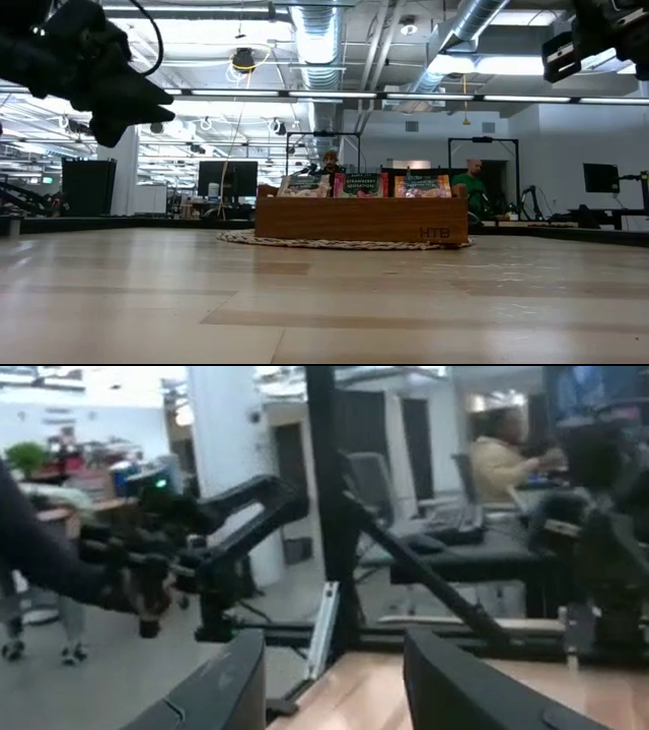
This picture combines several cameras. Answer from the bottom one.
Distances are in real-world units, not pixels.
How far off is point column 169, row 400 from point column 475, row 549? 4.24 m or so.
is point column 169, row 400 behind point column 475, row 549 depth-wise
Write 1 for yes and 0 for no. 1
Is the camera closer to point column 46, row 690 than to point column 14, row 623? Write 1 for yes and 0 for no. 1
